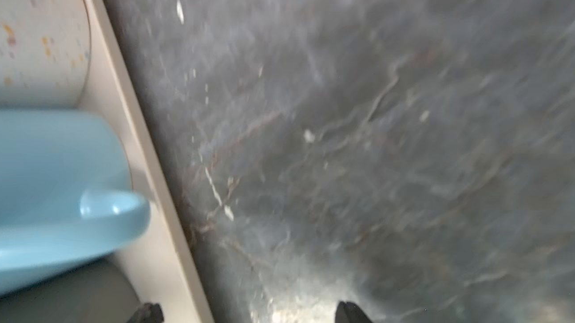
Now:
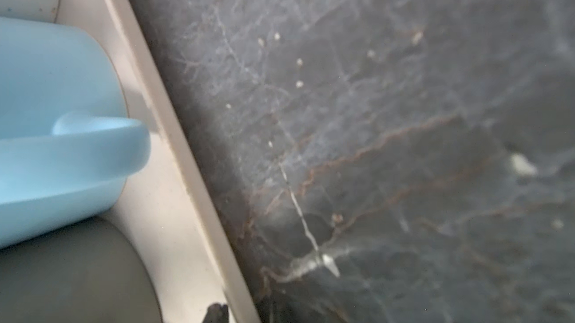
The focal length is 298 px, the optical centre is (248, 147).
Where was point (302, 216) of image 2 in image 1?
[212, 183]
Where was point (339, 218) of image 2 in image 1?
[232, 180]
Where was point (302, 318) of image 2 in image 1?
[215, 254]
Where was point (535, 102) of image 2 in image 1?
[310, 103]
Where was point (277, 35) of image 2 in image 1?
[194, 72]
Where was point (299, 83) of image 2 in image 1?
[207, 100]
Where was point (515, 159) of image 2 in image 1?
[306, 133]
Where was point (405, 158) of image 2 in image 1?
[260, 138]
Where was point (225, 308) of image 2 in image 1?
on the gripper
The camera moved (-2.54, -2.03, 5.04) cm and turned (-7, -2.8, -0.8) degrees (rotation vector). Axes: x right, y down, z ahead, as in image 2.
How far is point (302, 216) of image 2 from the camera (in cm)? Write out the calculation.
Match in image 1: (212, 183)
Lens distortion: small
With the camera's turn undone = (212, 183) rotated by (7, 2.8, 0.8) degrees = (227, 146)
Disparity in x = 227 - 302 = -75 px
Pixels from centre = 227 - 248 = -21 px
Depth = (focal length * move right - pixels from centre * move ahead) / disparity = (298 * (-2.54) - (-21) * 5.04) / (-75) = (-756.92 - (-105.84)) / (-75) = -651.08 / (-75) = 8.7 cm
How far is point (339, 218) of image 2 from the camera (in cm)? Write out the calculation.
Match in image 1: (232, 180)
Lens distortion: small
With the camera's turn undone = (232, 180) rotated by (7, 2.8, 0.8) degrees = (246, 143)
Disparity in x = 246 - 339 = -93 px
Pixels from centre = 246 - 248 = -2 px
Depth = (focal length * move right - pixels from centre * move ahead) / disparity = (298 * (-2.54) - (-2) * 5.04) / (-93) = (-756.92 - (-10.08)) / (-93) = -746.84 / (-93) = 8.0 cm
